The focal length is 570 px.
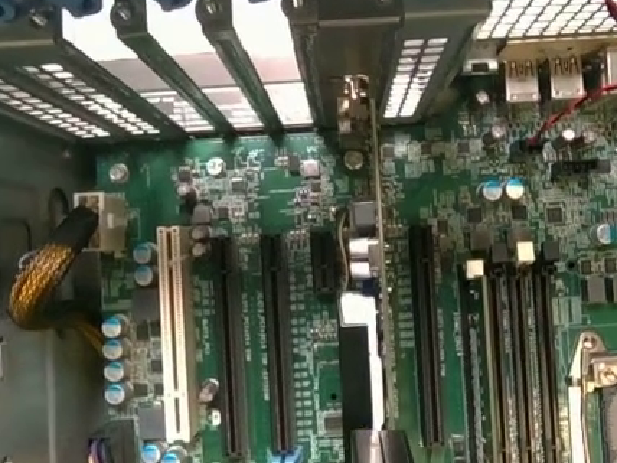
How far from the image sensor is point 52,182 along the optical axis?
22.7 cm

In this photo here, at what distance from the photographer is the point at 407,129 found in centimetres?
23.9

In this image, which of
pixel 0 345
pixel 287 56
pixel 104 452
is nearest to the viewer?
pixel 287 56

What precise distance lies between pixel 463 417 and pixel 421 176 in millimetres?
101

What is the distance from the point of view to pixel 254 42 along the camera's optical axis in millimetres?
150

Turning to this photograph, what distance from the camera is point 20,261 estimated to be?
0.196 meters

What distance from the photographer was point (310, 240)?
0.771 ft

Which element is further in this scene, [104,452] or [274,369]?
[274,369]

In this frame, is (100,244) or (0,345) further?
(100,244)

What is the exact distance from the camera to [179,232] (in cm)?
23.0

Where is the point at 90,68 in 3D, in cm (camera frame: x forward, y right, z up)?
(15.7, -5.9, 4.4)

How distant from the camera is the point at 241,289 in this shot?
0.785 ft

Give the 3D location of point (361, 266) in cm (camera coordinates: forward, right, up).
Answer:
(17.8, 1.7, -1.1)

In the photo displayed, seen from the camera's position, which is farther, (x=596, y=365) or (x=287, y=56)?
(x=596, y=365)

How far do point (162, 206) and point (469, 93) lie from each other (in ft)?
0.453

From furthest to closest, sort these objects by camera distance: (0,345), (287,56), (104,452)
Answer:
(104,452) → (0,345) → (287,56)

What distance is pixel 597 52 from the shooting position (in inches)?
8.37

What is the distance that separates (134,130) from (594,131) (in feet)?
0.620

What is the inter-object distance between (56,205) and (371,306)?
0.136 m

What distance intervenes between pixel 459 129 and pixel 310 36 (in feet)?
0.374

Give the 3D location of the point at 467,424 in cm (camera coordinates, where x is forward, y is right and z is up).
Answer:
(23.0, 6.6, -8.0)

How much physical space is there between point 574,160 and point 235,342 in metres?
0.158

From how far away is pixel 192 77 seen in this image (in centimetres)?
17.3
